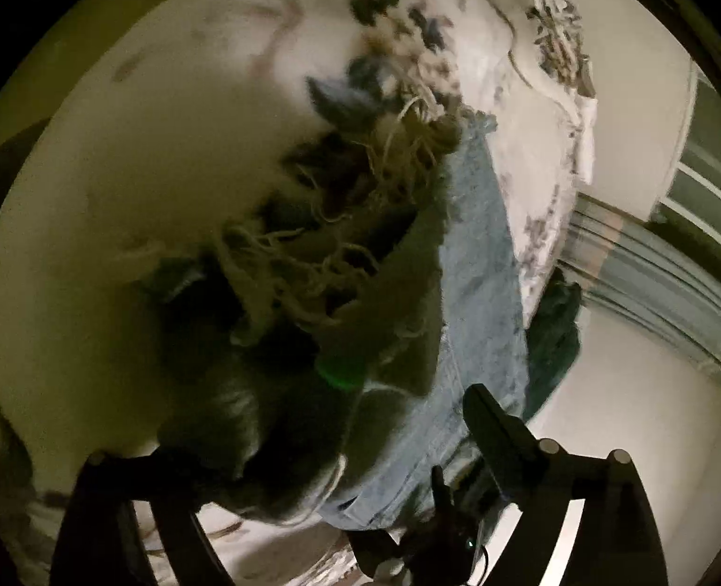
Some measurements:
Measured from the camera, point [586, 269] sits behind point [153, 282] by 56.3 in.
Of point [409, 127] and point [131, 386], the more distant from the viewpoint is point [409, 127].
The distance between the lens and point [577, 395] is 58.2 in.
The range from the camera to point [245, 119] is 2.8 in.
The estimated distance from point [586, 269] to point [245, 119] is 82.8 in.
